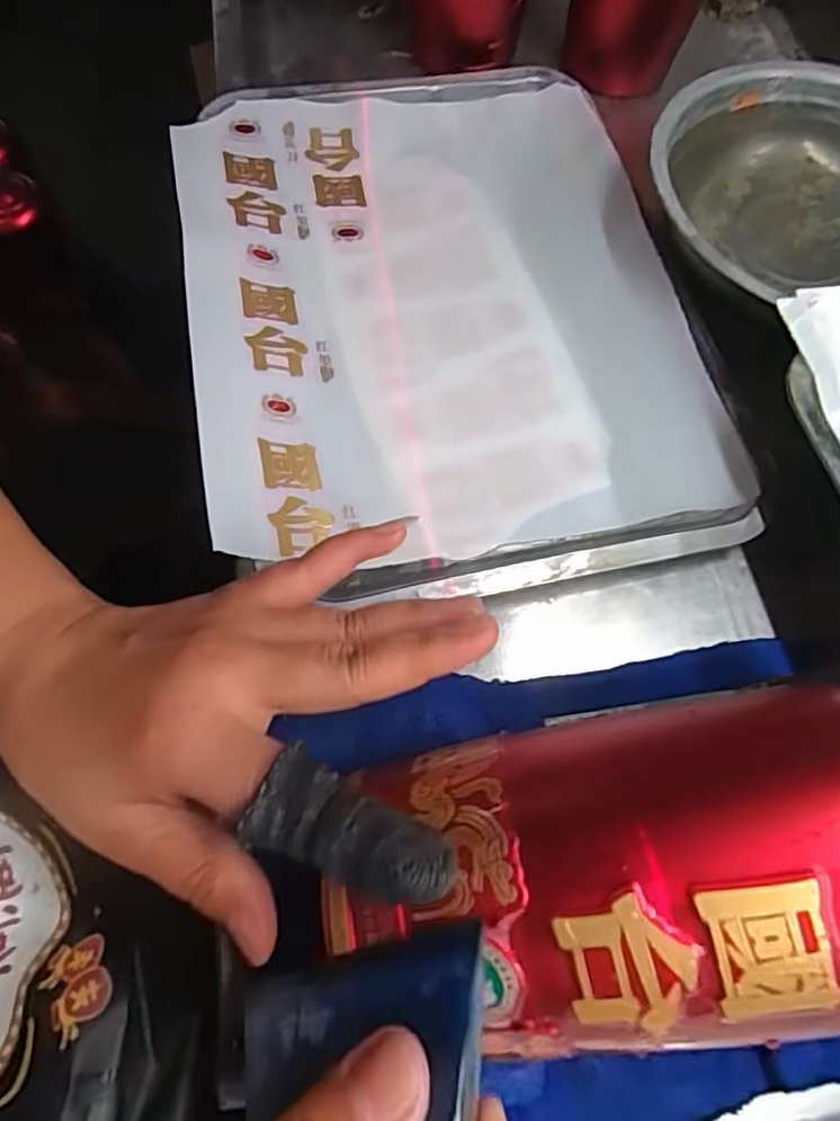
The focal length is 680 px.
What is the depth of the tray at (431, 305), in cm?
37.6
